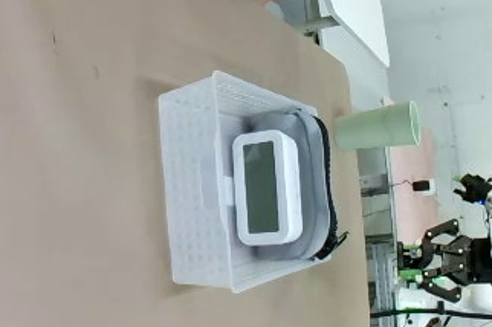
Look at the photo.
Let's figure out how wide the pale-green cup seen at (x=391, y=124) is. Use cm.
7.0 cm
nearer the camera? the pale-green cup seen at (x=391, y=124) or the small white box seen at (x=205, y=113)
the small white box
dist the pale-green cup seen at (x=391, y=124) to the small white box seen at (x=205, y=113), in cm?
58.2 cm
